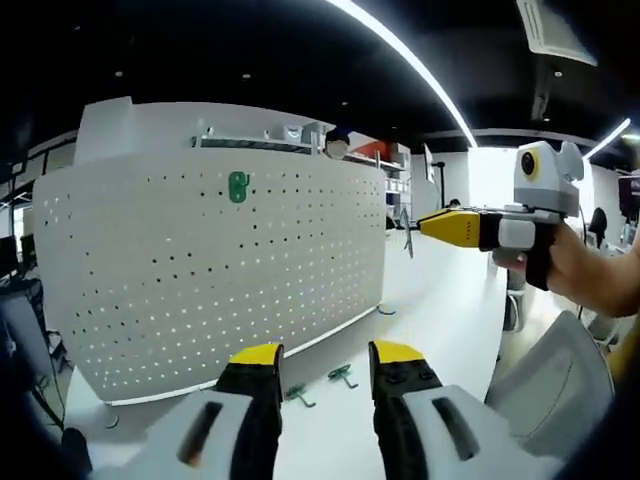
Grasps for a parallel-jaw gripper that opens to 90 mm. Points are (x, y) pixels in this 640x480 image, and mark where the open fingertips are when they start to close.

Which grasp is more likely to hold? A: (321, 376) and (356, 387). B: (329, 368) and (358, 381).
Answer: B

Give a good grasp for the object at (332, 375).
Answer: [[326, 368], [359, 379]]

